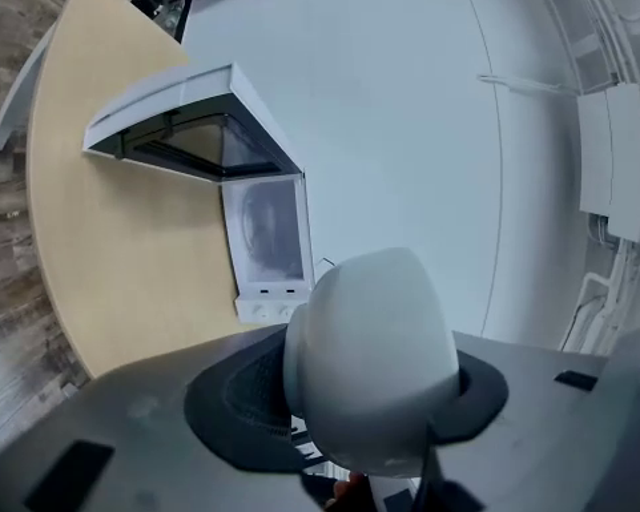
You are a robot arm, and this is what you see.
Distance from camera: which is greater, the point at x=474, y=232 or the point at x=258, y=181?
the point at x=474, y=232
Can you tell me whether the point at x=389, y=210 or the point at x=266, y=313 is closer to the camera?
the point at x=266, y=313
I want to know how far the point at x=461, y=289 is from the camera. I need it in centimeters.
~112.1 centimeters
Give me the range from the camera to the point at x=325, y=218. I need it in centimeters.
~101.3 centimeters
How much distance separates the camera from the point at x=442, y=56 (centimeters)?
~65.1 centimeters
Can you measure the point at x=258, y=181 to the point at x=474, y=232 (centimeters)?
~119.2 centimeters
Measure the straight-line distance from the point at x=442, y=56 to the point at x=389, y=210. I need it in centimeters.
~96.2 centimeters
